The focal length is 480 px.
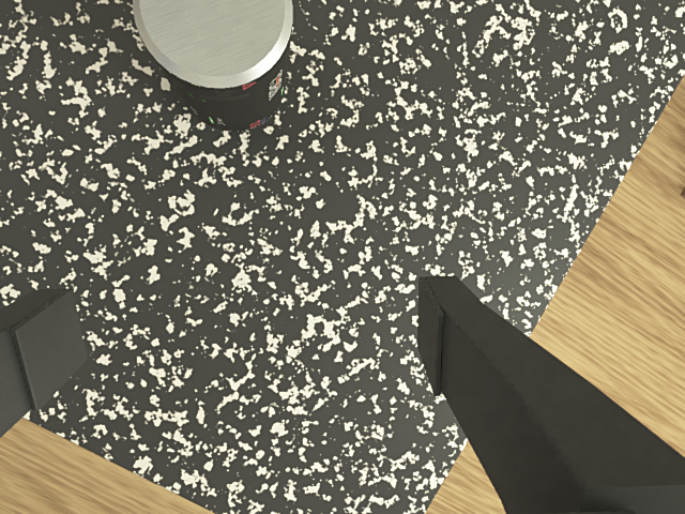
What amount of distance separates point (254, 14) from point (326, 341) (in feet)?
0.714

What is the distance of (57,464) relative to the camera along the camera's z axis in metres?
0.953

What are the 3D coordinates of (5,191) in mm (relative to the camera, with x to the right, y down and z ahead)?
(-220, -43, 315)

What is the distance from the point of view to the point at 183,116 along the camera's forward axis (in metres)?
0.329

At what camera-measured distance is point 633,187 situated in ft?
3.644

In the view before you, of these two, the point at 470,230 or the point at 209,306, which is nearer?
the point at 209,306

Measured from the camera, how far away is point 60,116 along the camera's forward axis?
0.318 meters

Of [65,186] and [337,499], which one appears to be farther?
[337,499]

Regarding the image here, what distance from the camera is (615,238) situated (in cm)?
111.1

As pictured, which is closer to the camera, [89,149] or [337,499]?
[89,149]

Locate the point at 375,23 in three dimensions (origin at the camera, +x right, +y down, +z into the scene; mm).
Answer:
(23, -168, 346)

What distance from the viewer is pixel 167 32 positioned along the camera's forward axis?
222 mm

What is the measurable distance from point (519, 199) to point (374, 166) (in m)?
0.116

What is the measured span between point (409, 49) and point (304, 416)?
10.93 inches

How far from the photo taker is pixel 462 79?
14.07 inches

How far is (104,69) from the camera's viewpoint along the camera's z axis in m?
0.320

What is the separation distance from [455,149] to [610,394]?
1025 mm
